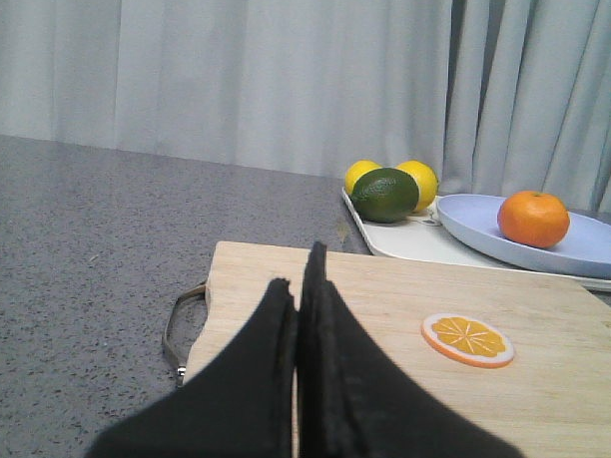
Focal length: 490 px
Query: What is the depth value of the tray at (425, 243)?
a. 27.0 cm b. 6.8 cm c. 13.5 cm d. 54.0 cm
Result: d
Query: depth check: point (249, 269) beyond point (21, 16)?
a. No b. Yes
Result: a
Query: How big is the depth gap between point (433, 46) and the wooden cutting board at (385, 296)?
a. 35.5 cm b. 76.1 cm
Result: a
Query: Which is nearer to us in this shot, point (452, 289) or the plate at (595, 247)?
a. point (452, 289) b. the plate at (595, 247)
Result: a
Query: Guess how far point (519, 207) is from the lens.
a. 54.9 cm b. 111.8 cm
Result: a
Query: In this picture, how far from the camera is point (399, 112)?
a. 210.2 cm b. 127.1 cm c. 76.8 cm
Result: c
